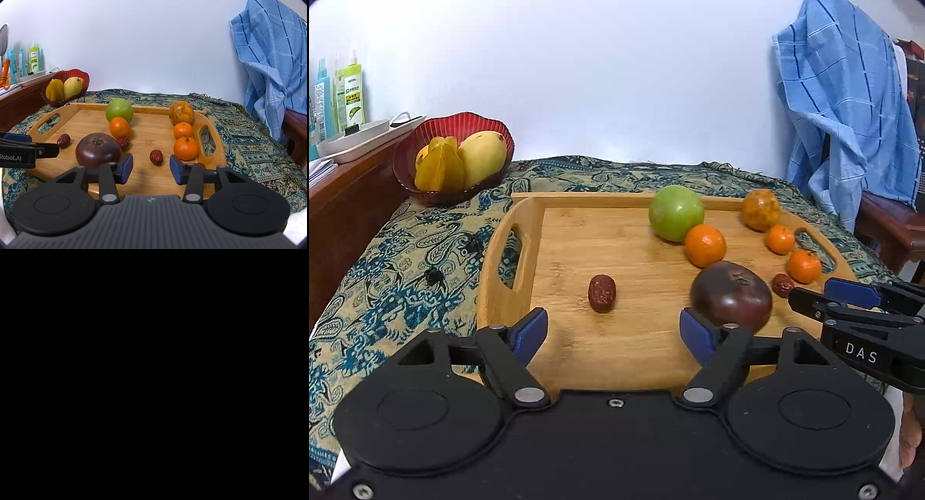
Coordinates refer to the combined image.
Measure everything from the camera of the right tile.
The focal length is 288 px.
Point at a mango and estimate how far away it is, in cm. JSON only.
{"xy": [483, 156], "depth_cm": 38.6}
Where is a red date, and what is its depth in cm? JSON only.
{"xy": [602, 293], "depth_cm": 21.7}
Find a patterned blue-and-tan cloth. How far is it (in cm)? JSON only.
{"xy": [405, 250], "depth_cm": 28.7}
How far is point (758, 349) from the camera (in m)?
0.088
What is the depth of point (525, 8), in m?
0.453
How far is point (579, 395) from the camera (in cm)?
6.1
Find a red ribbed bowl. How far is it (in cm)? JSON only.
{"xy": [424, 131], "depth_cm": 43.3}
